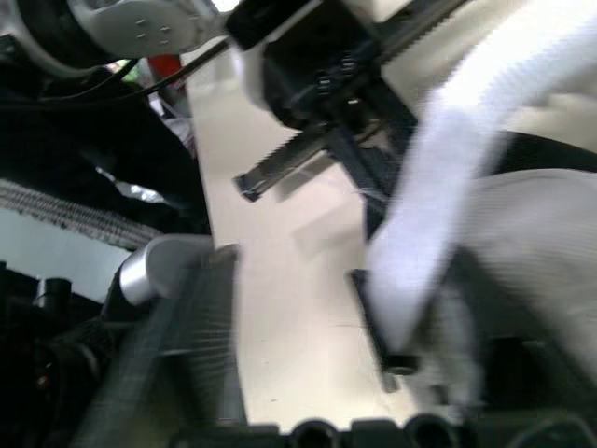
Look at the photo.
Prompt: the depth at the spot at (294, 24)?
Response: approx. 13.0 centimeters

Prompt: Which would the camera see as farther away: the spot at (40, 37) or the spot at (352, 67)?
Response: the spot at (40, 37)

Prompt: Measure how far the spot at (227, 104) and the spot at (284, 101) are from each other.
Response: approx. 11.0 centimeters

Prompt: Along the camera's optical axis, how much farther is the spot at (201, 84) than the spot at (537, 56)?
Response: approx. 17.9 centimeters

